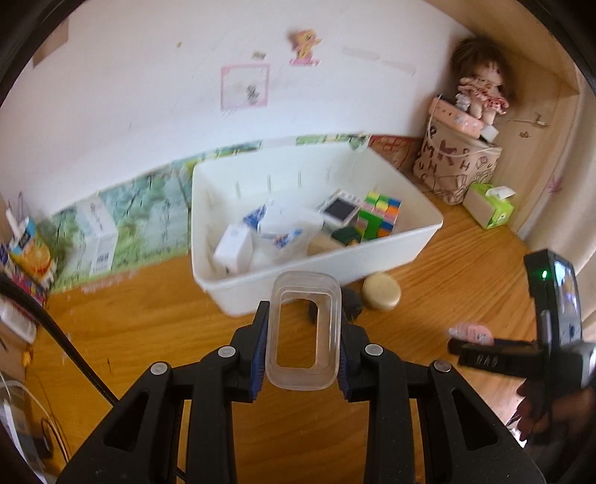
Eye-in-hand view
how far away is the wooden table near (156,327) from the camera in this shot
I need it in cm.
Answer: 24.1
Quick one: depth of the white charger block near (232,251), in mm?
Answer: 257
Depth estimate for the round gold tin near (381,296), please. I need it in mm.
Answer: 269
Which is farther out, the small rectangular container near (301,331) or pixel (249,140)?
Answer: pixel (249,140)
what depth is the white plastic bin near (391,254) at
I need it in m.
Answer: 0.269
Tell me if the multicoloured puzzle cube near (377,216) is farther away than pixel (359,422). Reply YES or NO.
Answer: YES
